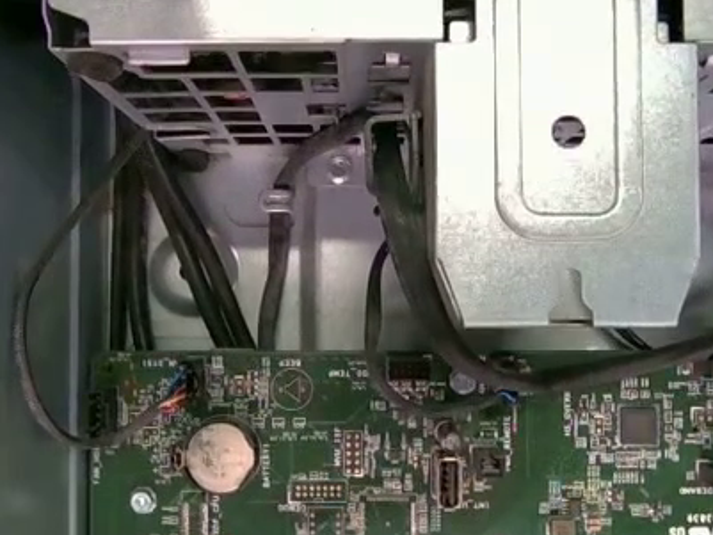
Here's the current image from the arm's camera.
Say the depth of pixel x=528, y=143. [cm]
Its depth is about 12.8 cm.
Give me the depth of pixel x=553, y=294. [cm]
12.7 cm or so.
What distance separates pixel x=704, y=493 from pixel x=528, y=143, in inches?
~5.4 in
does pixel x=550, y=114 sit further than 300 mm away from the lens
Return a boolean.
False
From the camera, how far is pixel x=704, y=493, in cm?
The camera is 20.5 cm from pixel x=704, y=493.
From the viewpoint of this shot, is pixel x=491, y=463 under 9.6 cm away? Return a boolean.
False
